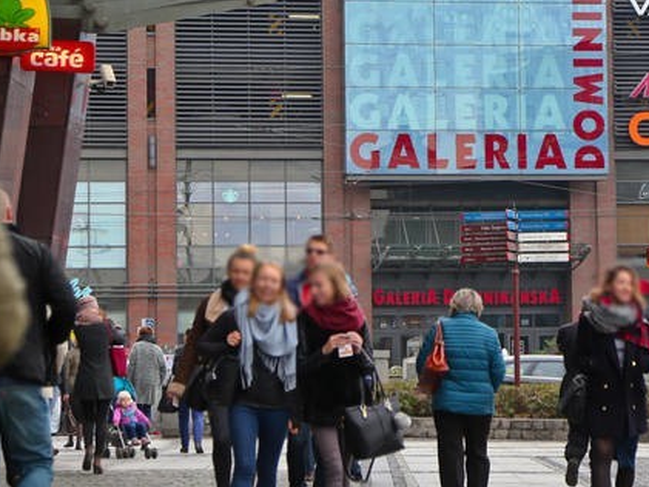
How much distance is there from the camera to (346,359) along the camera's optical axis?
34.5 ft

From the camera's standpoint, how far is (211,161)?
2511 inches

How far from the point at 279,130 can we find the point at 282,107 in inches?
32.0

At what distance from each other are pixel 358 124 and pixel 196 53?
6.21 meters

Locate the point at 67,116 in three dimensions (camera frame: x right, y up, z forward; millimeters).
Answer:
(-3680, 1817, 26287)

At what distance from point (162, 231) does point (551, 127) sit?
13803 mm

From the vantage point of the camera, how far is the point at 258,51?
210ft

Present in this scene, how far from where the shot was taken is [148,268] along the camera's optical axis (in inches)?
2499

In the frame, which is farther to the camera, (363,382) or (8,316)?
(363,382)

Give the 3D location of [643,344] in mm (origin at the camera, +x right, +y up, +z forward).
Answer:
(2045, -646, 11835)

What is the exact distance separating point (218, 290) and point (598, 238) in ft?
178

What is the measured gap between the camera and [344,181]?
209 feet

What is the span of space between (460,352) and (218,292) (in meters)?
1.98

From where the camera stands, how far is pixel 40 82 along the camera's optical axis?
2641 cm

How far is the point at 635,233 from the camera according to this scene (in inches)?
2574

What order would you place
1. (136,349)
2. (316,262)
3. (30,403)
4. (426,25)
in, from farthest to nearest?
(426,25)
(136,349)
(316,262)
(30,403)

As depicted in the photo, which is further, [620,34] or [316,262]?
[620,34]

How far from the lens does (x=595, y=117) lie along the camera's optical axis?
6338 centimetres

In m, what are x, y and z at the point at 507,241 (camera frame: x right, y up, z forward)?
(3.06, 0.04, 30.72)

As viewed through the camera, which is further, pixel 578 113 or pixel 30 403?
pixel 578 113

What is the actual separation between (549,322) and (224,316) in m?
54.8

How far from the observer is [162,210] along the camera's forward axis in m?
63.5

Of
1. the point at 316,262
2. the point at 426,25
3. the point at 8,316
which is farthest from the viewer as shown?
the point at 426,25
